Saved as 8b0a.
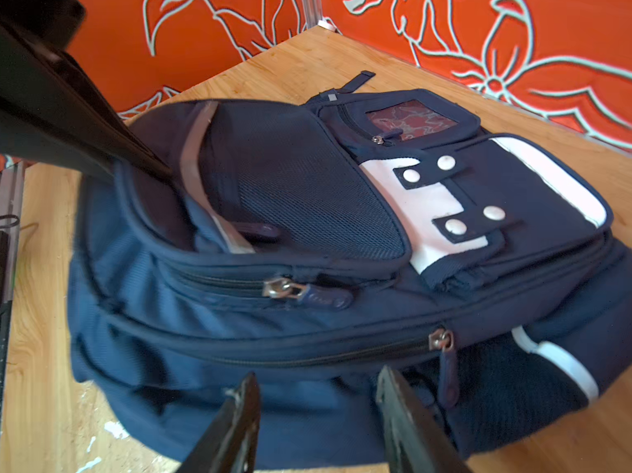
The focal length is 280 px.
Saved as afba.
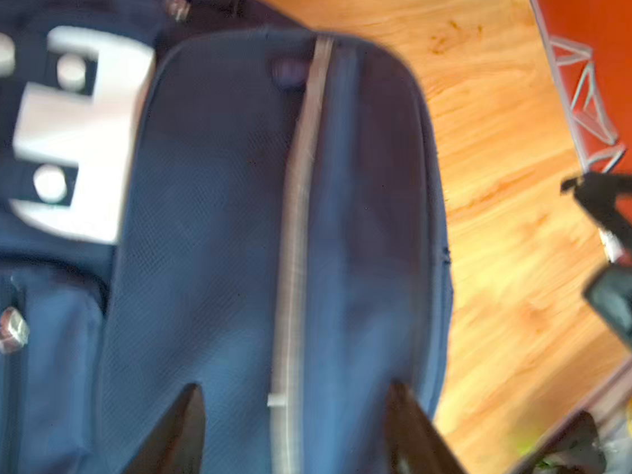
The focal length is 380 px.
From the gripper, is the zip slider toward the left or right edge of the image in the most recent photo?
Left
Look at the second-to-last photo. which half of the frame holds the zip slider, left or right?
Right
